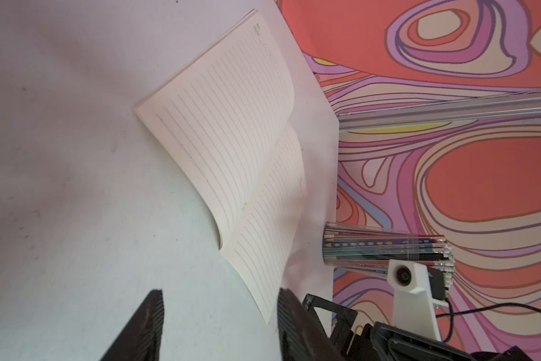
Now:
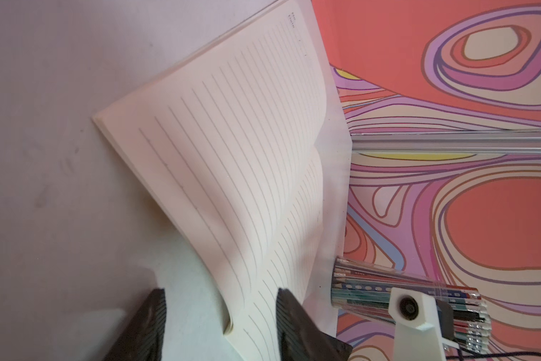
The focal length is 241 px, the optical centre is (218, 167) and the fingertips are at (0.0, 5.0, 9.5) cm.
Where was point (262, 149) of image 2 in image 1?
[237, 129]
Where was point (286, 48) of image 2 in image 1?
[254, 51]
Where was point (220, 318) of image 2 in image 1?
[215, 237]
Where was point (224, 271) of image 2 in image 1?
[216, 206]
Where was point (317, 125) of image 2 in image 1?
[287, 109]
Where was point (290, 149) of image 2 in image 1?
[259, 129]
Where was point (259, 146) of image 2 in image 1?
[235, 128]
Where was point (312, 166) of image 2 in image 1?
[289, 141]
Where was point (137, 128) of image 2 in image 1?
[156, 115]
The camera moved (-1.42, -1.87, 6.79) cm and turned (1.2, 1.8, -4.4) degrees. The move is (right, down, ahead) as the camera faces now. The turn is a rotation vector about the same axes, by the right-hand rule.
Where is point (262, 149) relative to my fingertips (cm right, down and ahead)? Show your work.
Same point in image 1: (237, 129)
Lens distortion: small
Without the rotation = (237, 129) rotated by (-1.2, -1.8, 4.4) degrees = (232, 135)
Shift in x = 232 - 262 = -30 px
Pixels from centre = 232 - 218 = 14 px
Depth = (focal length * move right - pixels from centre * move ahead) / shift = (241 * (-1.42) - 14 * 6.79) / (-30) = (-342.22 - 95.06) / (-30) = -437.28 / (-30) = 14.6 cm
Right of the camera = (x - centre x) * depth / focal length = (262 - 218) * 14.6 / 241 = 2.7 cm
Down from the camera = (y - centre y) * depth / focal length = (149 - 167) * 14.6 / 241 = -1.1 cm
From the fingertips = (right, down, depth) - fingertips = (2.7, -1.1, 14.6) - (0.0, 5.0, 9.5) = (2.7, -6.1, 5.1) cm
Between the fingers? no
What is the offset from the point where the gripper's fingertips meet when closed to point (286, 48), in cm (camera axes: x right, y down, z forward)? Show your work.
Same point in image 1: (254, 51)
Lens distortion: small
Without the rotation = (254, 51) rotated by (-1.2, -1.8, 4.4) degrees = (254, 60)
Shift in x = 254 - 286 = -32 px
Pixels from centre = 254 - 218 = 36 px
Depth = (focal length * move right - pixels from centre * move ahead) / shift = (241 * (-1.42) - 36 * 6.79) / (-32) = (-342.22 - 244.44) / (-32) = -586.66 / (-32) = 18.3 cm
Right of the camera ≈ 5.1 cm
Down from the camera ≈ -8.5 cm
From the fingertips = (right, down, depth) - fingertips = (5.1, -8.5, 18.3) - (0.0, 5.0, 9.5) = (5.1, -13.5, 8.8) cm
Between the fingers? no
